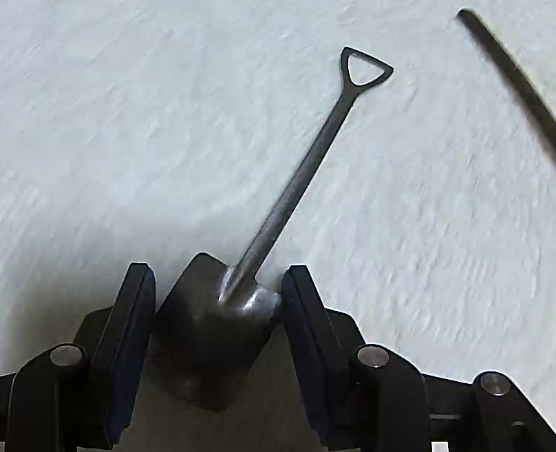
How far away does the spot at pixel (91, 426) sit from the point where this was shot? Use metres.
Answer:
Approximately 0.067m
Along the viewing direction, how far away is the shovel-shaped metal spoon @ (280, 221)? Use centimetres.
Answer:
Approximately 14.2cm
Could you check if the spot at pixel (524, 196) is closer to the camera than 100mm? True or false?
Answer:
False
